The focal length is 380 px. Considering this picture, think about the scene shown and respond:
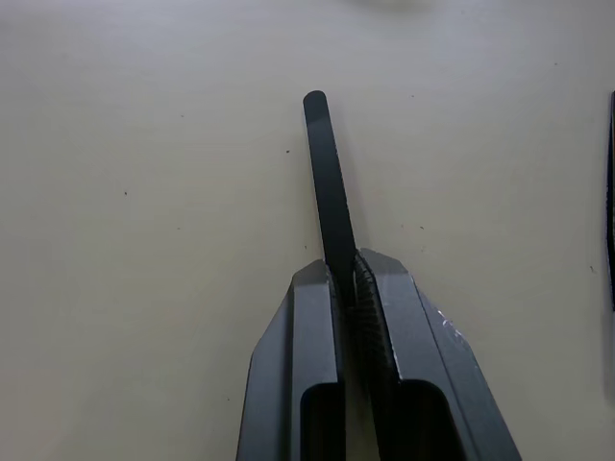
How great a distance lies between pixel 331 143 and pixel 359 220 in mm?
33

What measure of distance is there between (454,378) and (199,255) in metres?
0.078

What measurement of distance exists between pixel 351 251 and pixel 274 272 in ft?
0.073

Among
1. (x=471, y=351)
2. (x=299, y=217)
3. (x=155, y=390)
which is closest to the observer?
(x=471, y=351)

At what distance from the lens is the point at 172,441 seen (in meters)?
0.083

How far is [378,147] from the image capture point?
13.4 cm

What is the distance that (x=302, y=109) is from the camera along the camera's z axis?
14.9 cm

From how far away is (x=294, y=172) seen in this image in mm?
128

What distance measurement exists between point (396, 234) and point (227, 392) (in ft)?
0.206

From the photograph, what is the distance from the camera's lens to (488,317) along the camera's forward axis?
0.317 ft

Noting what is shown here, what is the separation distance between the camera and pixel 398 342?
65 mm

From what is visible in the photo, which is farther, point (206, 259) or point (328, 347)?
point (206, 259)

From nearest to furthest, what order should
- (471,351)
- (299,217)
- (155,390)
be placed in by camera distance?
(471,351) < (155,390) < (299,217)

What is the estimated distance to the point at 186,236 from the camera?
11.7 cm

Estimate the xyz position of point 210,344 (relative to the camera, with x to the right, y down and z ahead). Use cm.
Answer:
(-2.5, 2.9, 9.6)

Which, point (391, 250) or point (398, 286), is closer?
point (398, 286)

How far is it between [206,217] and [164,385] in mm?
51

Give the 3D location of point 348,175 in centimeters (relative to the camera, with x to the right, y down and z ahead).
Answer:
(1.3, -1.8, 12.6)

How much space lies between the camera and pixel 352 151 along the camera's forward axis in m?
0.133

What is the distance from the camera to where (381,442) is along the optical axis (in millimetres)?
70

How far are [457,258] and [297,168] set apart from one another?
5.9 cm

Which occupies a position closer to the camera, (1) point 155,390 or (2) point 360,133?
(1) point 155,390

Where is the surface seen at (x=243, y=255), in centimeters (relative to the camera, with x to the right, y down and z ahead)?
(-1.9, 0.8, 11.0)
